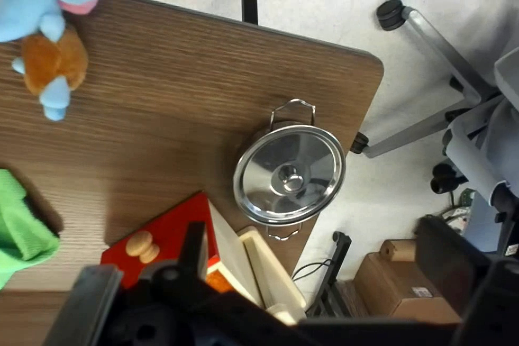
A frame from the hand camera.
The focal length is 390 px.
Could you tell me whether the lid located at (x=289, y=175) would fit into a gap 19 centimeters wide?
yes
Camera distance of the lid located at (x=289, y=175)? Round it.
35 centimeters
